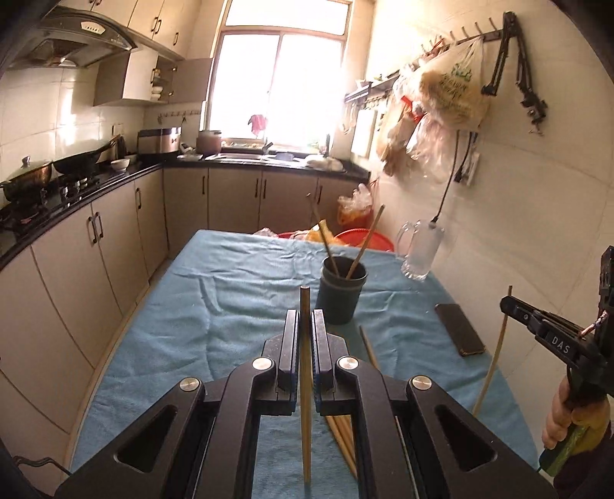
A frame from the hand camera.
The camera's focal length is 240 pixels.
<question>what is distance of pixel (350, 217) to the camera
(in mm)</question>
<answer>1395 mm.</answer>
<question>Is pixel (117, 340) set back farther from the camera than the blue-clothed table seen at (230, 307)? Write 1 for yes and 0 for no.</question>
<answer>1</answer>
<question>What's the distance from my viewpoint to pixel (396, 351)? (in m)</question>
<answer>0.377 m.</answer>
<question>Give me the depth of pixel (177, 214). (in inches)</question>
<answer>60.4 in.</answer>
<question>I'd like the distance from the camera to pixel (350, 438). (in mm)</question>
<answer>228 mm.</answer>
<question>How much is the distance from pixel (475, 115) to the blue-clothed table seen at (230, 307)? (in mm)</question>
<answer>816 mm.</answer>
